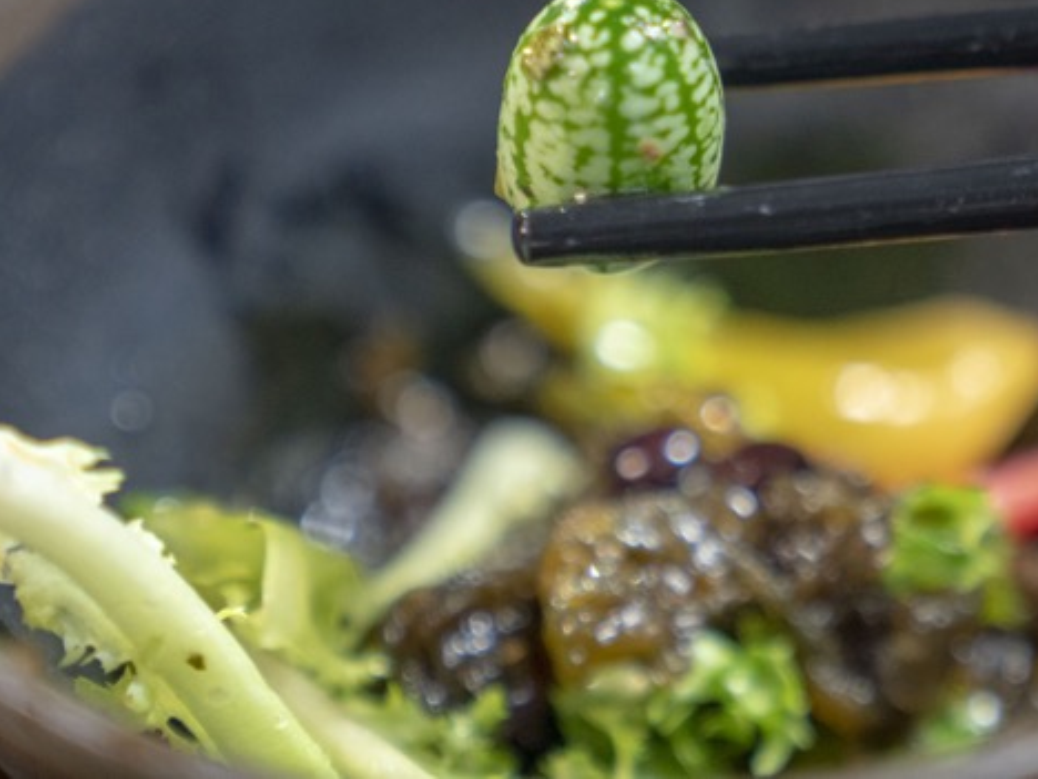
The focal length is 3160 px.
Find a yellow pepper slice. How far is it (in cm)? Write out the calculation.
Position in the image: (801, 367)
Opposite edges: (469, 260), (1032, 407)
Size in pixels = √((1032 − 469)² + (407 − 260)²) = 582 px
Real size ≈ 5.0 cm
Depth = focal length × real size ÷ size in pixels = 3160 × 5.0 ÷ 582 = 27.1 cm
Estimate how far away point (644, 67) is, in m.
0.209
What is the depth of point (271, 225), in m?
0.263
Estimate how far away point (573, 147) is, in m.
0.212
